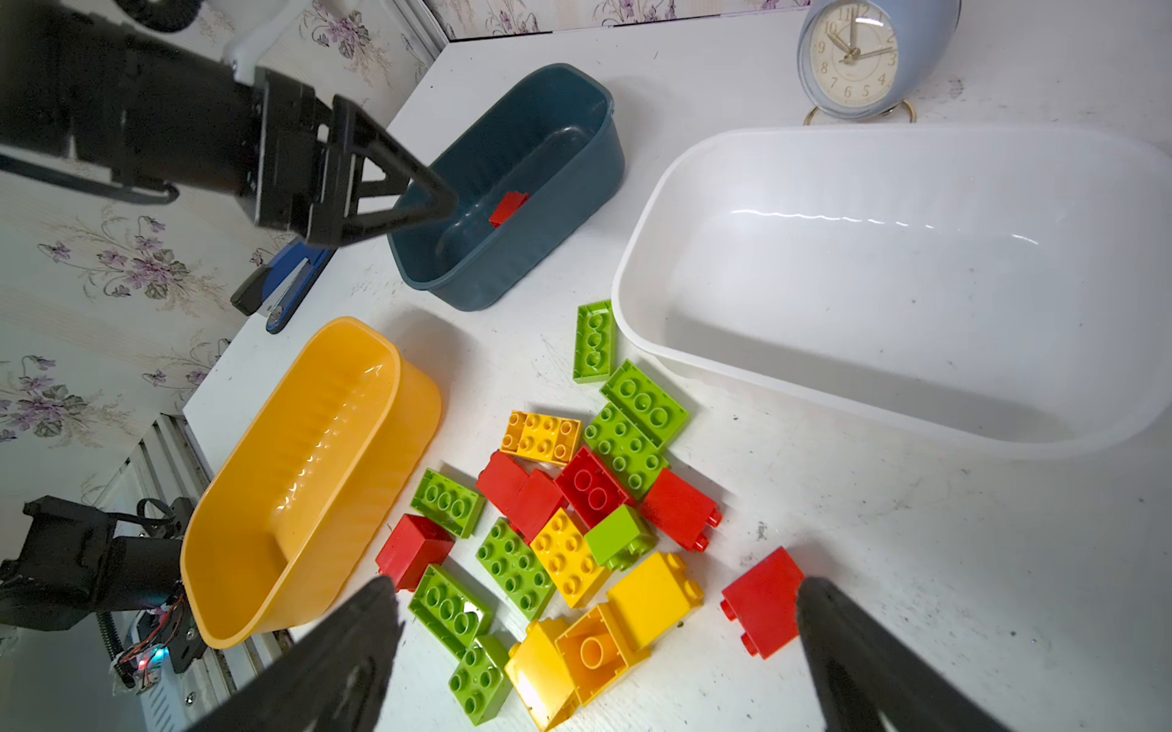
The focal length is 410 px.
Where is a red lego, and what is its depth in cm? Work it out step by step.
Location: (759, 601)
Edges: (742, 626), (801, 582)
Size in the image = sqrt((801 - 742)**2 + (626 - 582)**2) = 74 px
Real size ~ 3.5 cm
Distance from the camera = focal length * real size / size in the image = 410 * 3.5 / 74 = 19.4 cm
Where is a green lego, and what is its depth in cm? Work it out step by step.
Location: (506, 555)
Edges: (488, 535), (546, 605)
Size in the image = sqrt((546 - 488)**2 + (605 - 535)**2) = 91 px
Real size ~ 6.4 cm
Distance from the camera = focal length * real size / size in the image = 410 * 6.4 / 91 = 28.8 cm
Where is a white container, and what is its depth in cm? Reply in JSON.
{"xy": [929, 278], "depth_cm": 25.4}
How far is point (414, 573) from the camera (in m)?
0.30
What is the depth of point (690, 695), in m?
0.22
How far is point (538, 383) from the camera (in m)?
0.35
